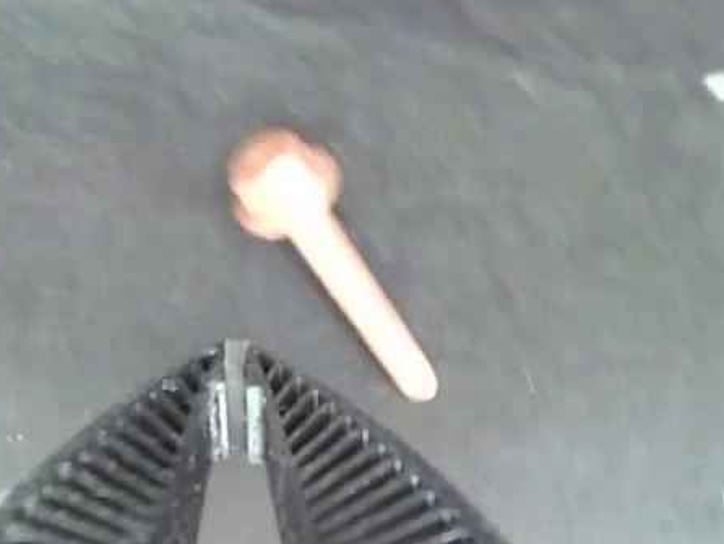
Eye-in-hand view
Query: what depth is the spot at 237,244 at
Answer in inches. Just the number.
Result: 5.7
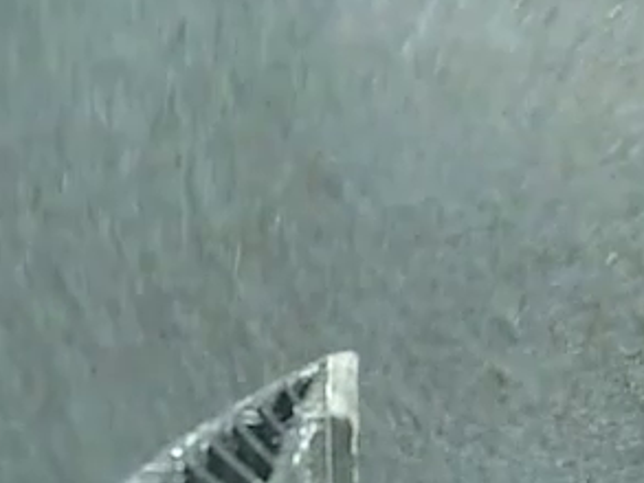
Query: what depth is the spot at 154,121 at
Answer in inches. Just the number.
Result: 6.3
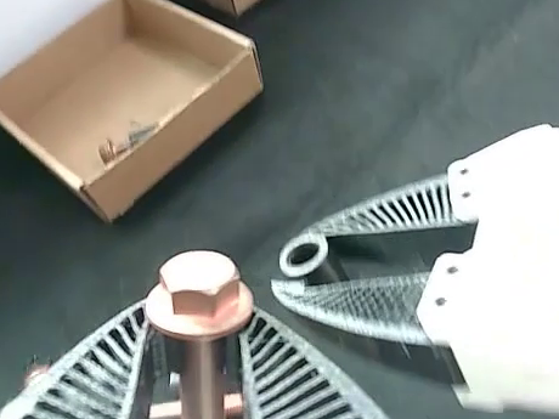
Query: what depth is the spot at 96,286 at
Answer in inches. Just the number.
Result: 12.6
